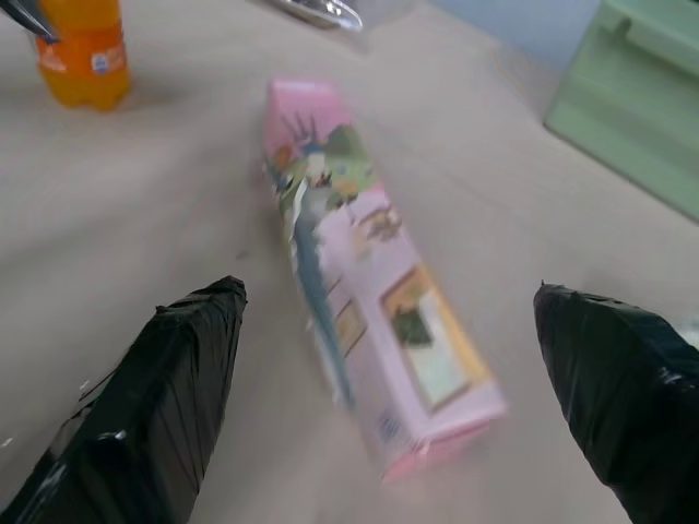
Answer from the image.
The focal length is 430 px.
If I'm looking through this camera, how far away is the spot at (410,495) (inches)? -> 7.6in
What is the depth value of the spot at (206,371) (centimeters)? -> 7.7cm
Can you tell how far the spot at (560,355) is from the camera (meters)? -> 0.090m
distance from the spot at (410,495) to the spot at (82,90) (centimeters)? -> 33.1cm
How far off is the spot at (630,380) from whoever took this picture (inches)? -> 2.7in
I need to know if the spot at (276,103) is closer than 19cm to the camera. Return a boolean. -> false
